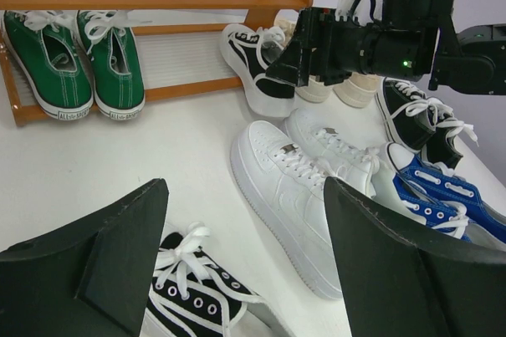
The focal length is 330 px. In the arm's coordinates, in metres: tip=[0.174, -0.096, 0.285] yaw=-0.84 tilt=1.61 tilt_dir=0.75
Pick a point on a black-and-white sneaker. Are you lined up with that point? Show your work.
Black-and-white sneaker: at (198, 304)
Where the gripper would land if it went straight down: (173, 316)
Error right in the picture ~ 0.020 m
Error up in the picture ~ 0.007 m
Picture right, in the arm's axes = (cos(yaw), sin(yaw)) = (cos(-0.84), sin(-0.84)) = (0.667, -0.745)
Picture up, in the arm's axes = (-sin(yaw), cos(yaw)) = (0.745, 0.667)
Move = error right * picture right + error up * picture up = 0.020 * (0.667, -0.745) + 0.007 * (0.745, 0.667) = (0.019, -0.010) m
Goal = tip + move = (0.174, -0.096) + (0.019, -0.010) = (0.193, -0.106) m
Length of the move = sqrt(0.019**2 + (-0.010)**2) = 0.021 m
Lined up (within 0.02 m)? 0.021 >= 0.02, so no
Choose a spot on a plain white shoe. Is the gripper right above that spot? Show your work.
Plain white shoe: at (352, 164)
Where the gripper would land if it went straight down: (173, 316)
Error right in the picture ~ 0.211 m
Error up in the picture ~ 0.201 m
Picture right, in the arm's axes = (cos(yaw), sin(yaw)) = (cos(-0.84), sin(-0.84)) = (0.667, -0.745)
Picture up, in the arm's axes = (-sin(yaw), cos(yaw)) = (0.745, 0.667)
Move = error right * picture right + error up * picture up = 0.211 * (0.667, -0.745) + 0.201 * (0.745, 0.667) = (0.290, -0.023) m
Goal = tip + move = (0.174, -0.096) + (0.290, -0.023) = (0.464, -0.119) m
Length of the move = sqrt(0.290**2 + (-0.023)**2) = 0.291 m
Lined up (within 0.02 m)? 0.291 >= 0.02, so no
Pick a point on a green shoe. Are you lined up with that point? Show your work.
Green shoe: at (38, 38)
Where the gripper would land if it went straight down: (173, 316)
Error right in the picture ~ -0.231 m
Error up in the picture ~ 0.298 m
Picture right, in the arm's axes = (cos(yaw), sin(yaw)) = (cos(-0.84), sin(-0.84)) = (0.667, -0.745)
Picture up, in the arm's axes = (-sin(yaw), cos(yaw)) = (0.745, 0.667)
Move = error right * picture right + error up * picture up = -0.231 * (0.667, -0.745) + 0.298 * (0.745, 0.667) = (0.068, 0.371) m
Goal = tip + move = (0.174, -0.096) + (0.068, 0.371) = (0.242, 0.275) m
Length of the move = sqrt(0.068**2 + 0.371**2) = 0.377 m
Lined up (within 0.02 m)? 0.377 >= 0.02, so no
